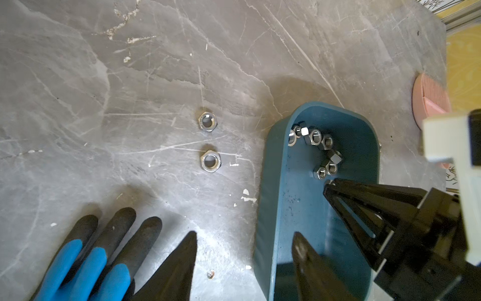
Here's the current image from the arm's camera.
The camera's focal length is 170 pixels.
In the left-right direction, the small hex nut at (328, 164) is displaced from the claw by 5.5 inches to the right.
The Euclidean distance from the gripper fingertips to the shallow teal plastic storage box at (294, 208) is 7.3 inches.
Along the tool axis, the small hex nut at (328, 164) sits beyond the tool tip by 6.6 inches.
